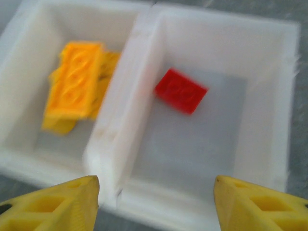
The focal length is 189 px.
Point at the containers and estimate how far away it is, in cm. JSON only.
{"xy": [120, 120], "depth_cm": 13.5}
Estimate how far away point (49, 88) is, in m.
0.22
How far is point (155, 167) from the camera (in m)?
0.20
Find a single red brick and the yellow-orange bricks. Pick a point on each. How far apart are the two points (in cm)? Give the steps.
Single red brick: pixel (181, 90), depth ≈ 19.9 cm
Yellow-orange bricks: pixel (77, 81), depth ≈ 15.0 cm
Difference in the image plane ≈ 8.9 cm
Depth difference = 19.9 - 15.0 = 4.9 cm
Straight-line distance = sqrt(difference in the image plane^2 + depth difference^2) = sqrt(8.9^2 + 4.9^2) = 10.2 cm
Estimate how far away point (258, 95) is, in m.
0.17
